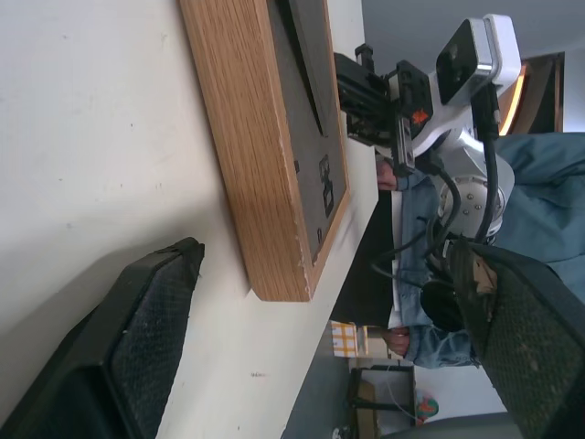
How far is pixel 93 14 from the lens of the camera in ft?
0.256

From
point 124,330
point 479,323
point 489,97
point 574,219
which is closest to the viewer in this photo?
point 124,330

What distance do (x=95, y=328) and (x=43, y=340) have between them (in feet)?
0.058

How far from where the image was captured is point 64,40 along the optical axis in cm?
7.2

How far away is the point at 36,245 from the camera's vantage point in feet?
0.220

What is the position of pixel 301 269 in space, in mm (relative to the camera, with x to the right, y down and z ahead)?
(3, 17, 128)

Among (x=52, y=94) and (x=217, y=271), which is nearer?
(x=52, y=94)

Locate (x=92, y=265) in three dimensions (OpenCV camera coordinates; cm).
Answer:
(-4.4, 1.0, 7.8)

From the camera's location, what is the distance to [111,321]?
61 millimetres

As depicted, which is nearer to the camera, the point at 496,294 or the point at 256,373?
the point at 496,294

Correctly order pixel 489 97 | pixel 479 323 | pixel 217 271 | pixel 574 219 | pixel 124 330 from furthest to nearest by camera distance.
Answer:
pixel 574 219 → pixel 489 97 → pixel 217 271 → pixel 479 323 → pixel 124 330

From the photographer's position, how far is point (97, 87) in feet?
0.259

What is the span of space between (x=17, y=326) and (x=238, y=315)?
8.3 centimetres

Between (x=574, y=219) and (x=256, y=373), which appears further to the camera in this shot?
(x=574, y=219)

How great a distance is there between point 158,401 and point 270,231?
66 mm

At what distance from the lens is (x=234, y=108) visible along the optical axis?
0.357 ft

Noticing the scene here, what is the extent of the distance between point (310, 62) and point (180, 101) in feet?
0.208

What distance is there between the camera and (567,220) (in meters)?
0.843

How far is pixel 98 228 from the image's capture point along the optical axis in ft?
0.261

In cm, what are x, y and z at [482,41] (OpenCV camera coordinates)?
(10.9, -10.3, 20.4)

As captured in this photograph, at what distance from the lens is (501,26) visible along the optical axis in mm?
206

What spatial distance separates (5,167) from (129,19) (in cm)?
4.8
